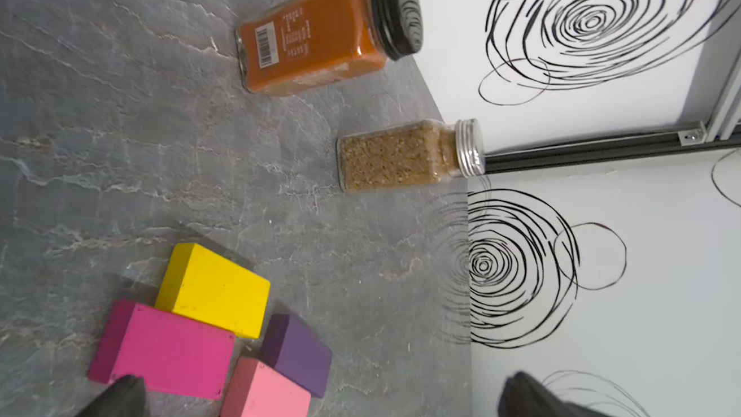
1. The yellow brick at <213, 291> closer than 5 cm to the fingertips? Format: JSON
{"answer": false}
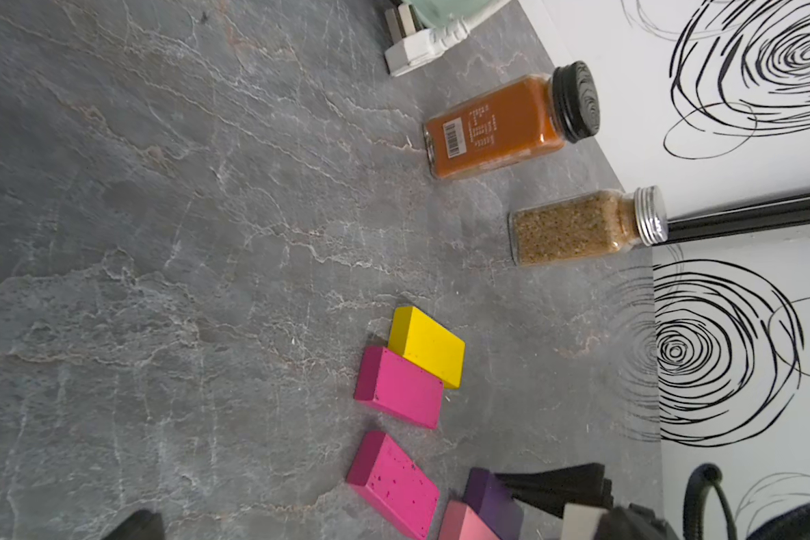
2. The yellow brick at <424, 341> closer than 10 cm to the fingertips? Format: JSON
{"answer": false}
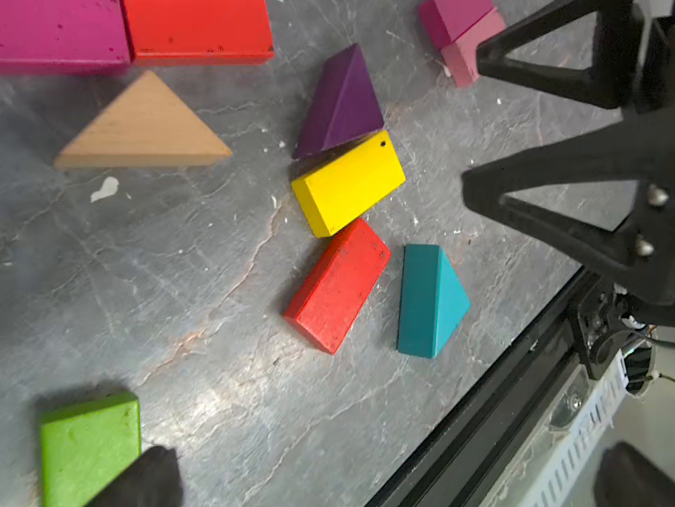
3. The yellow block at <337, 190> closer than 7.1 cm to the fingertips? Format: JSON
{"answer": false}
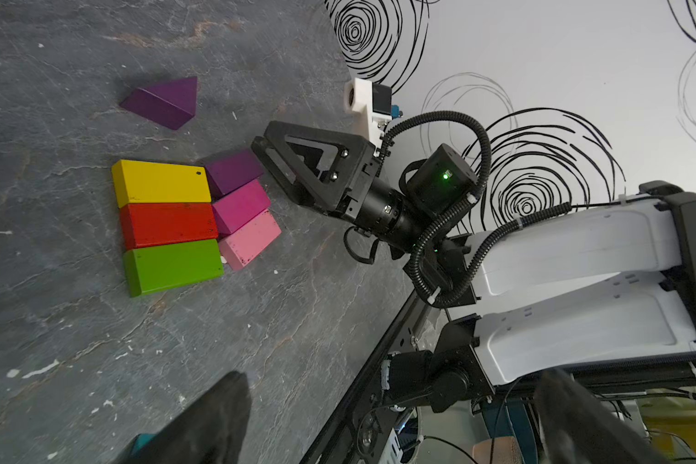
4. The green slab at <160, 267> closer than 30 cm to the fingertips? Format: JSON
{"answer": true}
